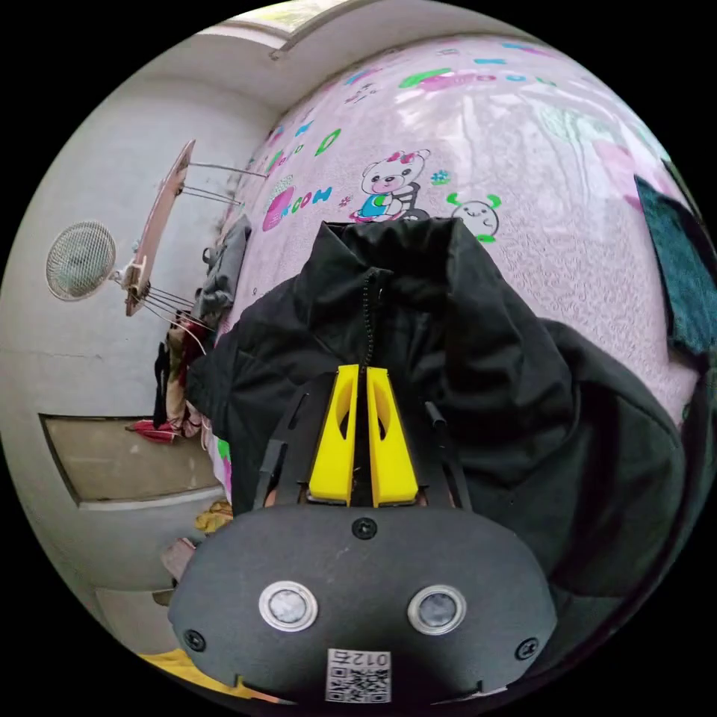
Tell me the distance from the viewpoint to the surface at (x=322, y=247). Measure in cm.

I'd estimate 20.7 cm.

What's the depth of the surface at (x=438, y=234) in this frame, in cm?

It's 13.3 cm away.

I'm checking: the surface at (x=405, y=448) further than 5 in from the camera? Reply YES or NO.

NO.

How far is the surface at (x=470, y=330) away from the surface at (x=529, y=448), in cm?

Around 7.5 cm.

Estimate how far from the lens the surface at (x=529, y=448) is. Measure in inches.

3.5 in.

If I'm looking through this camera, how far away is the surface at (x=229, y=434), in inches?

15.2 in from the camera.

